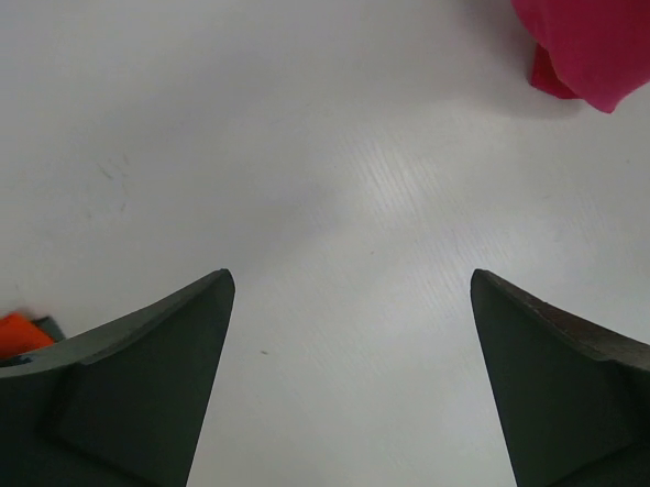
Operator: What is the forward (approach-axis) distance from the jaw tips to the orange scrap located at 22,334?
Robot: 7.2 cm
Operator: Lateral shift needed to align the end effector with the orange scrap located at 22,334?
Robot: left by 26.9 cm
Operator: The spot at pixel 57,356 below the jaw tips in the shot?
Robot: yes
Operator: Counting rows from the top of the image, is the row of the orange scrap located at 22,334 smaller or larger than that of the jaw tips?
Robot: larger
